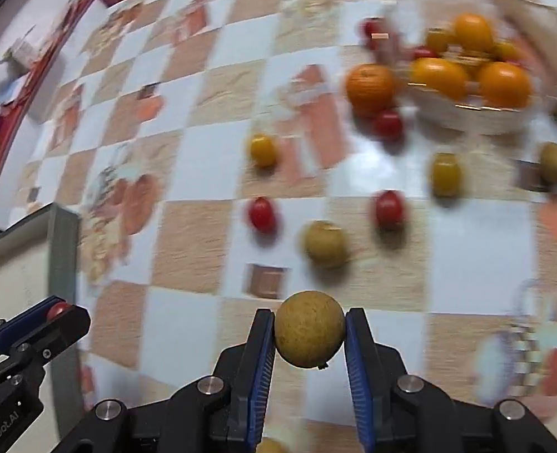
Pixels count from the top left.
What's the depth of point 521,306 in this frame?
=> The depth is 14.5 centimeters.
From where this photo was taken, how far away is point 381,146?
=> Point 381,146 sits about 20.5 centimeters away.
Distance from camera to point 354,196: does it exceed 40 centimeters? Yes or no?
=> No
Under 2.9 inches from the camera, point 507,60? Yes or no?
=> No
